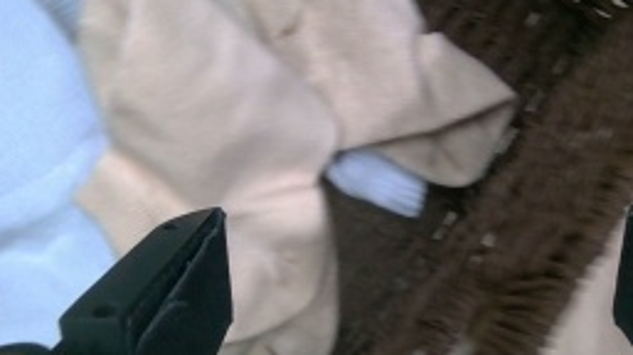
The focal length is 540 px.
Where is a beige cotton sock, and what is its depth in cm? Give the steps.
Location: (220, 124)
Endpoints: (84, 6), (336, 321)
Apparent span = √((336 - 84)² + (321 - 6)²) = 403 px
Real span ≈ 14.3 cm
Depth = focal length × real span / apparent span = 540 × 14.3 / 403 = 19.2 cm
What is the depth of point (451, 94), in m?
0.214
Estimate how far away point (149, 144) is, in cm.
17.4
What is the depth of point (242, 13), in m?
0.201
